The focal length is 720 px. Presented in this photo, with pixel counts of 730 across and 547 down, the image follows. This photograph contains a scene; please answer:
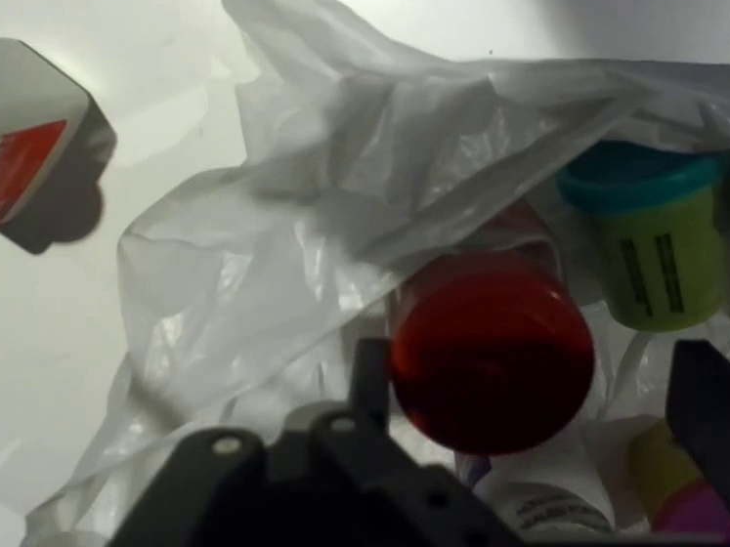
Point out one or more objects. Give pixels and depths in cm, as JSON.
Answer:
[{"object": "teal lid", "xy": [644, 184], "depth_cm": 19.7}, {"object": "red-lidded jar", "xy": [493, 357], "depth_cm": 14.5}]

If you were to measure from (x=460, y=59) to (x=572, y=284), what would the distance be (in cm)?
8.8

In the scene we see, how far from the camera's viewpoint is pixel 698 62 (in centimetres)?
22.8

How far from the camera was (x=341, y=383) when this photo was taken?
9.16 inches

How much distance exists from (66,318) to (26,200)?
4.6cm

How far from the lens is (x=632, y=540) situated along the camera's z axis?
3.71 inches

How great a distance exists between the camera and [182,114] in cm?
24.6

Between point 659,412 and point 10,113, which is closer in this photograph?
point 10,113

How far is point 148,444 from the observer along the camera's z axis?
0.611ft

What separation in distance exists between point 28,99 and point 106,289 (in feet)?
0.265

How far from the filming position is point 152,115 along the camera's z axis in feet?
0.809

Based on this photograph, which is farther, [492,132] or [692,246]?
[692,246]

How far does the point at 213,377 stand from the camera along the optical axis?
0.591 feet

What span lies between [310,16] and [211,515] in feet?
0.580

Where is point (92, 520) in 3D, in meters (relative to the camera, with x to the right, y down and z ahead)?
(-0.081, 0.074, 0.218)

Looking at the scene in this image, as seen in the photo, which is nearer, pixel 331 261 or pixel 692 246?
pixel 331 261

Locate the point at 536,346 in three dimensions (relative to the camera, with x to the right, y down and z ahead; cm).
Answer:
(3.5, 1.5, 14.3)

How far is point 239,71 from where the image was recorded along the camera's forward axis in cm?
24.0
